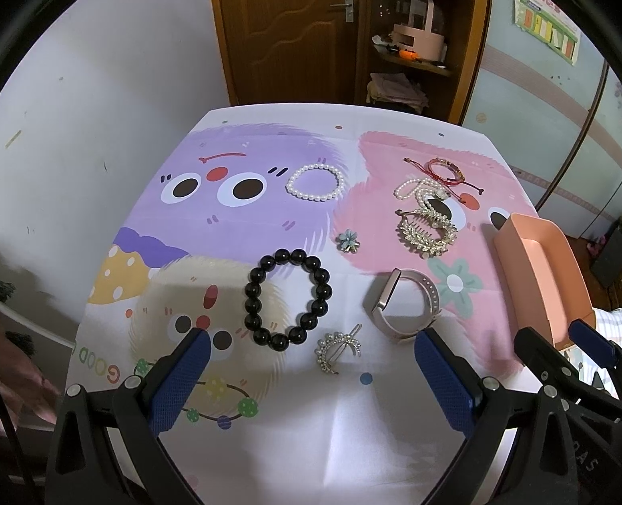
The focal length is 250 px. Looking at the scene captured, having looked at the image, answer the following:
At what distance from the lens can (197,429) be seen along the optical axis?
0.152m

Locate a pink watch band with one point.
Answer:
[404,307]

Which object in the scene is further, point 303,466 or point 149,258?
point 149,258

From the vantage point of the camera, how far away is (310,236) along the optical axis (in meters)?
0.262

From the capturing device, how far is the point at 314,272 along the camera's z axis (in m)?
0.230

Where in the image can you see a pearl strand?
(418,189)

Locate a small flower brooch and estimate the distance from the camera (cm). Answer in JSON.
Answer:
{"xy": [347, 241], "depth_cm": 24.6}

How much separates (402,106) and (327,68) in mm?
582

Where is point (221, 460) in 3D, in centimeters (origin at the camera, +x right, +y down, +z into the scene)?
(-7.3, 17.0, 13.8)

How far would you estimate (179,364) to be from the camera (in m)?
0.076

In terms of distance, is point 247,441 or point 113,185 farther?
point 113,185

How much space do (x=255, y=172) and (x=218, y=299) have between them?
190mm

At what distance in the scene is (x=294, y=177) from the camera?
313 millimetres

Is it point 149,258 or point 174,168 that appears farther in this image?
point 174,168

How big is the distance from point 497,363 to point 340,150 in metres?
0.353

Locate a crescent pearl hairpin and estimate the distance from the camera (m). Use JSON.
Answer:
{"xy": [337, 350], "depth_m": 0.195}

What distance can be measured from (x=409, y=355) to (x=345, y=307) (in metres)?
0.073

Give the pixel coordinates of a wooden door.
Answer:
(287,42)

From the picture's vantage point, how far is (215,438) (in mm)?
149

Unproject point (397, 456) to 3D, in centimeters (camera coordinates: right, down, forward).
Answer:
(7.1, 16.4, 13.9)

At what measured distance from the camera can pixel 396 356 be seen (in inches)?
7.47

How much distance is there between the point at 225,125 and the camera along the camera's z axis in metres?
0.423

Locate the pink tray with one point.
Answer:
(540, 278)
